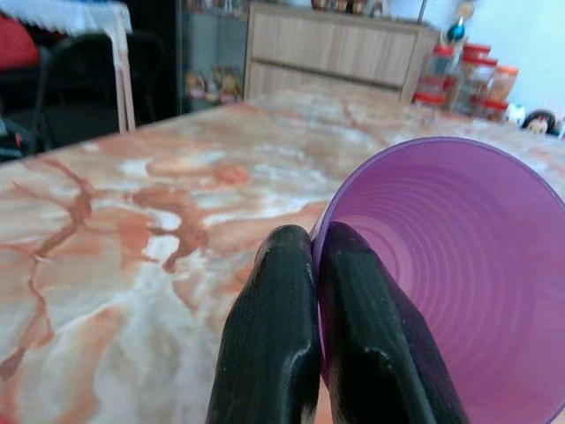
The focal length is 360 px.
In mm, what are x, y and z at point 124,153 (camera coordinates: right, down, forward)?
(-175, -63, 389)

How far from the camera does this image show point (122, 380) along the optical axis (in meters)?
0.168

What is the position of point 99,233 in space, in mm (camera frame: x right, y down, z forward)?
(-136, 17, 261)

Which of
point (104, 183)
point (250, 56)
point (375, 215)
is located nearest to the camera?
point (375, 215)

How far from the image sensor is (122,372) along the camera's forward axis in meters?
0.171

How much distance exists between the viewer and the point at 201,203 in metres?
0.318

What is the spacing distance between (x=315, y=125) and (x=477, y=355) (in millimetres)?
506

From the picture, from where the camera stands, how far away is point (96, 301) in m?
0.206

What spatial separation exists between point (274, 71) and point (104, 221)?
118.3cm

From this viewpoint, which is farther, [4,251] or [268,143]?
[268,143]

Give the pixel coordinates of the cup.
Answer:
(440, 275)

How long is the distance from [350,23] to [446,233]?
118.9 centimetres

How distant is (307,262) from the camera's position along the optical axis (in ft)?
0.235

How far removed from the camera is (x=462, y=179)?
0.115 metres

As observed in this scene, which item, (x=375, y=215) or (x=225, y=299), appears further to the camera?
(x=225, y=299)

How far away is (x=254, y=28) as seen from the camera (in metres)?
1.295

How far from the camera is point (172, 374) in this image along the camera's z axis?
173 mm

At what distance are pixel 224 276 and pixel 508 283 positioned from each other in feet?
0.553
